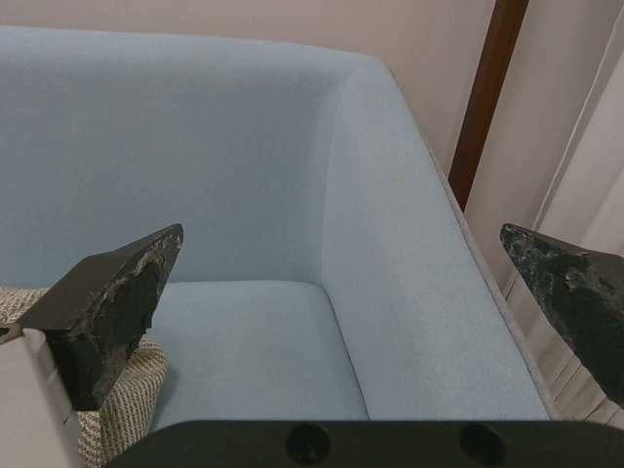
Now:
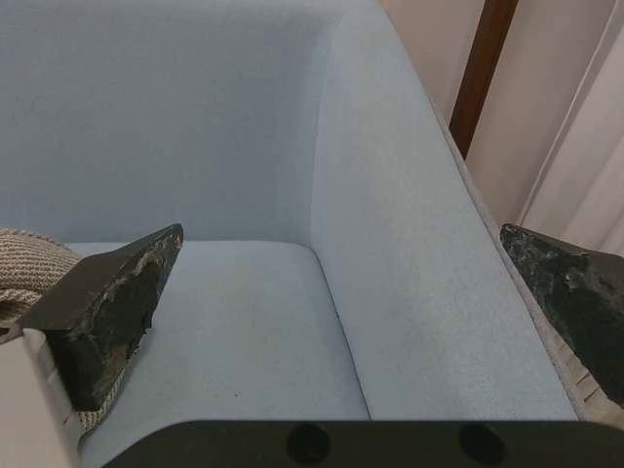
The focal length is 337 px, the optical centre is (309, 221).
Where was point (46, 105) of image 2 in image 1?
[77, 162]
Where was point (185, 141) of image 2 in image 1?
[203, 191]
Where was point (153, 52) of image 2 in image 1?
[175, 113]
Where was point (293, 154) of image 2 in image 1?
[304, 200]
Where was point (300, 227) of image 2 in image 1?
[311, 267]
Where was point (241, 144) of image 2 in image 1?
[255, 192]
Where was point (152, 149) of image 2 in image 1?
[172, 198]
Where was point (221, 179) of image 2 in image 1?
[236, 224]
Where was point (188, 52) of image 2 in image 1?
[207, 112]
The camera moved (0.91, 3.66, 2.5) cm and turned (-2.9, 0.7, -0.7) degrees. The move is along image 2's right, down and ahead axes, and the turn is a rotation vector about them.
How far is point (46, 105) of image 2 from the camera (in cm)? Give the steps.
Match in image 1: (77, 162)
Lens distortion: small
Without the rotation = (77, 162) rotated by (2.9, -0.7, 0.7) degrees = (69, 141)
Shift in y = 141 − 105 = 36 px
Pixels from centre = 141 − 221 = -80 px
Depth = (focal length × move down − pixels from centre × move ahead) ÷ shift = (337 × 3.66 − (-80) × 2.5) ÷ 36 = (1233.42 − (-200)) ÷ 36 = 1433.42 ÷ 36 = 39.8 cm
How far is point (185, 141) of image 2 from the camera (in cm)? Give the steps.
Match in image 1: (203, 191)
Lens distortion: small
Without the rotation = (203, 191) rotated by (2.9, -0.7, 0.7) degrees = (198, 172)
Shift in y = 172 − 141 = 31 px
Pixels from centre = 172 − 221 = -49 px
Depth = (focal length × move down − pixels from centre × move ahead) ÷ shift = (337 × 3.66 − (-49) × 2.5) ÷ 31 = (1233.42 − (-122.5)) ÷ 31 = 1355.92 ÷ 31 = 43.7 cm
